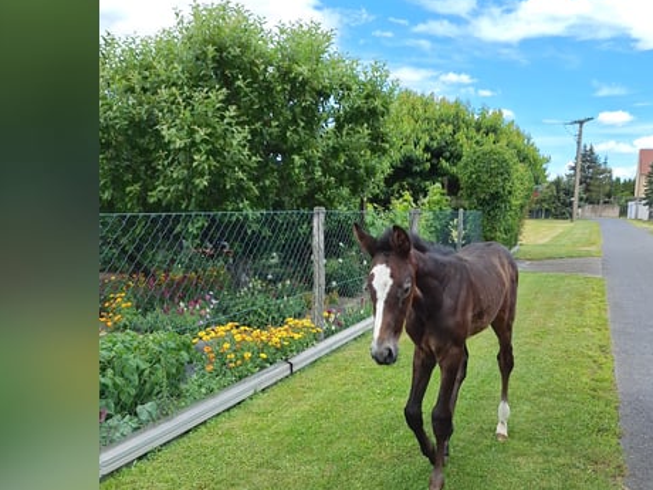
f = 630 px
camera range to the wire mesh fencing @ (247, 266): 383 centimeters
